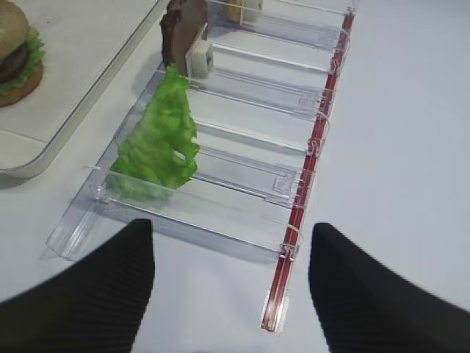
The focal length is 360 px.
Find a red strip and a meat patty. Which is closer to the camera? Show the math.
Red strip: at (273, 309), depth ≈ 26.8 cm
Meat patty: at (12, 66), depth ≈ 35.3 cm
Compare the depths: 26.8 < 35.3
Answer: red strip
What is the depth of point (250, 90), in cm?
38.9
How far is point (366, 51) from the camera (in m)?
0.428
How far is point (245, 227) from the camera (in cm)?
30.2
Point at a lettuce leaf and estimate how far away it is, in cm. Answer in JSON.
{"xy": [34, 43], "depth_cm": 38.5}
